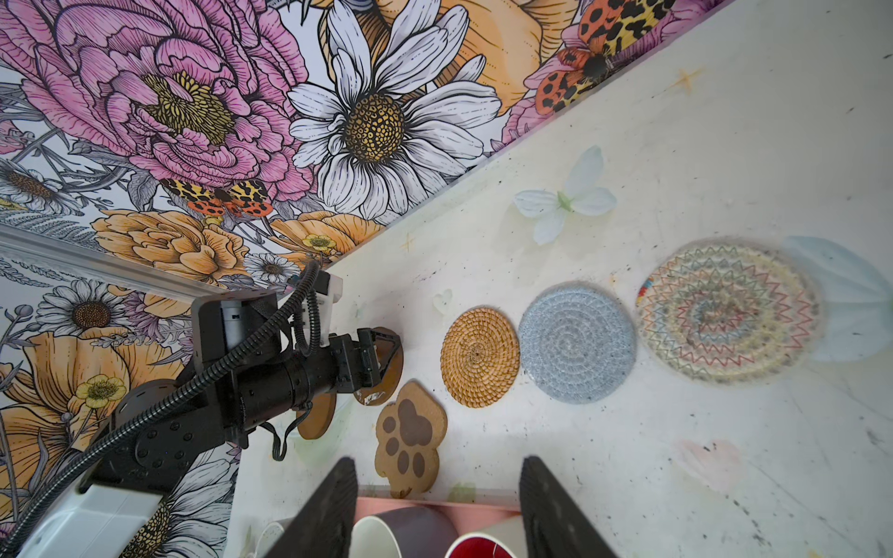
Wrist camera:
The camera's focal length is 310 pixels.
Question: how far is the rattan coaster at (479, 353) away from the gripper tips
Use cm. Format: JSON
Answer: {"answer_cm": 27.2}

